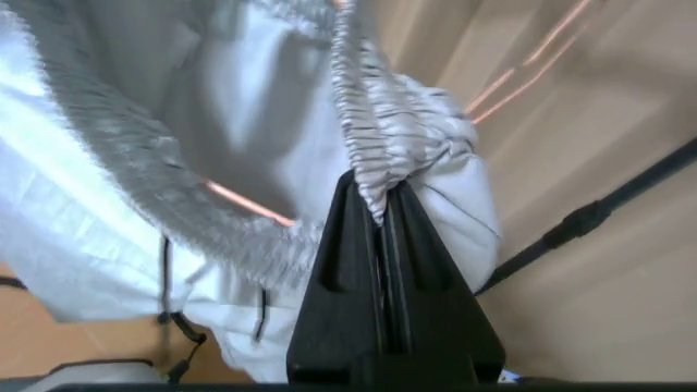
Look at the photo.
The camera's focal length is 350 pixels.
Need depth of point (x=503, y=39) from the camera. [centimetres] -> 61.2 centimetres
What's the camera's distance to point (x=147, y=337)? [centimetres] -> 99.3 centimetres
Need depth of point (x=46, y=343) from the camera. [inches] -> 38.8 inches
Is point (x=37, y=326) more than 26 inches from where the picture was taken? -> Yes
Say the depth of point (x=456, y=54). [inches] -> 26.3 inches
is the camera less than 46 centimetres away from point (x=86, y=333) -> No
